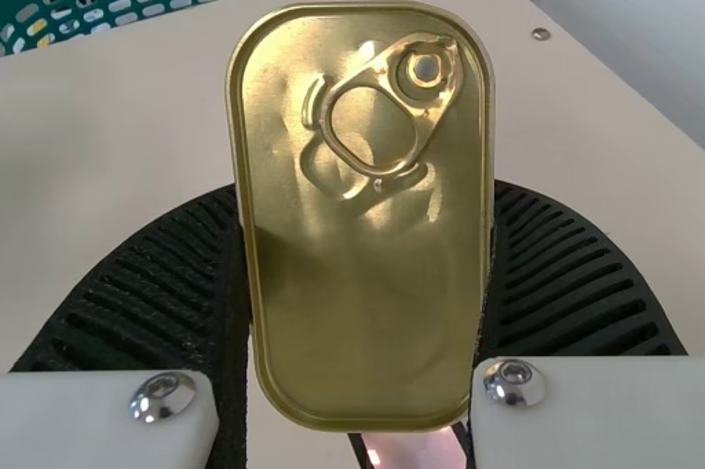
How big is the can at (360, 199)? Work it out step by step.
Actual size ≈ 8.6 cm
Endpoints: (360, 3), (360, 429)
Size in the image = 429 - 3 = 426 px
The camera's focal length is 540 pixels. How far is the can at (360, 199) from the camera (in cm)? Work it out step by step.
Depth = focal length × actual size / size in the image = 540 × 8.6 / 426 = 10.9 cm
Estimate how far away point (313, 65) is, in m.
0.100
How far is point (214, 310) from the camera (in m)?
0.083
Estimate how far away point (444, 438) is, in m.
0.229
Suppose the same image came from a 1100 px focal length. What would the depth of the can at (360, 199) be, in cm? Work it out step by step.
Depth = focal length × actual size / size in the image = 1100 × 8.6 / 426 = 22.2 cm
